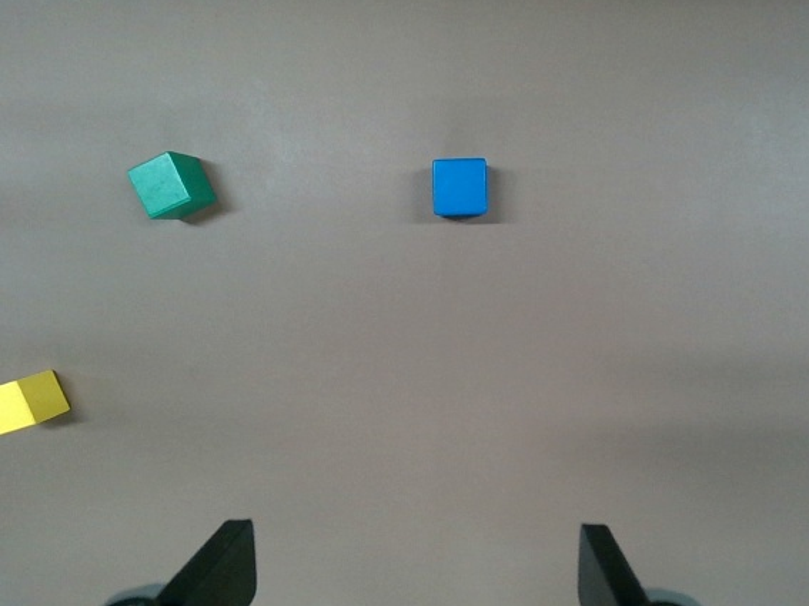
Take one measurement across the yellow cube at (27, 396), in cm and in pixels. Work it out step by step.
True size ≈ 4.9 cm
Edges: (22, 379), (36, 423)
Apparent size = sqrt((36 - 22)^2 + (423 - 379)^2) = 46 px
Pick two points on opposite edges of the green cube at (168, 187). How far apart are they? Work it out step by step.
True size ≈ 6.7 cm
Edges: (141, 201), (203, 170)
Apparent size = sqrt((203 - 141)^2 + (201 - 170)^2) = 69 px
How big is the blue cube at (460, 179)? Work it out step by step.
True size ≈ 5.2 cm
Edges: (460, 158), (460, 217)
Apparent size = 217 - 158 = 59 px
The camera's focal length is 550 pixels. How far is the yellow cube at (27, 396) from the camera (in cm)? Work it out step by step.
Depth = focal length * true size / apparent size = 550 * 4.9 / 46 = 58.6 cm
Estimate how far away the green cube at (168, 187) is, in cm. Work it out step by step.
Depth = focal length * true size / apparent size = 550 * 6.7 / 69 = 53.4 cm
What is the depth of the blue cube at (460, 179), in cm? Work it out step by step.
Depth = focal length * true size / apparent size = 550 * 5.2 / 59 = 48.5 cm
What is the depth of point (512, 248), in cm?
56.1
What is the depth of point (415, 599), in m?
0.648
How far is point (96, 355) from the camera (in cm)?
61.3
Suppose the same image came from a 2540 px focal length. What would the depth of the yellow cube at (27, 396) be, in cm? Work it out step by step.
Depth = focal length * true size / apparent size = 2540 * 4.9 / 46 = 270.6 cm
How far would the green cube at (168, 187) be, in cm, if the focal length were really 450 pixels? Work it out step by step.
Depth = focal length * true size / apparent size = 450 * 6.7 / 69 = 43.7 cm
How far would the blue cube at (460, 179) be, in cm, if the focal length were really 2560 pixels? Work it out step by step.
Depth = focal length * true size / apparent size = 2560 * 5.2 / 59 = 225.6 cm
